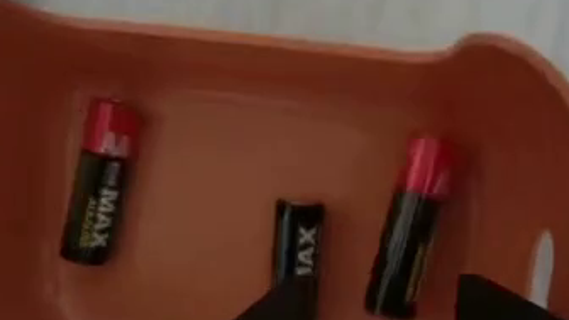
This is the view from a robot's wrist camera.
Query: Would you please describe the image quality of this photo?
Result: The photo is rather dim and a little blurry.
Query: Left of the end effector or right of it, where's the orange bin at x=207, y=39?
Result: Left.
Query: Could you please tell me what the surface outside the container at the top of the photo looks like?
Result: A pale, whitish surface
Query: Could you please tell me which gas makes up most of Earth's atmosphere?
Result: Nitrogen
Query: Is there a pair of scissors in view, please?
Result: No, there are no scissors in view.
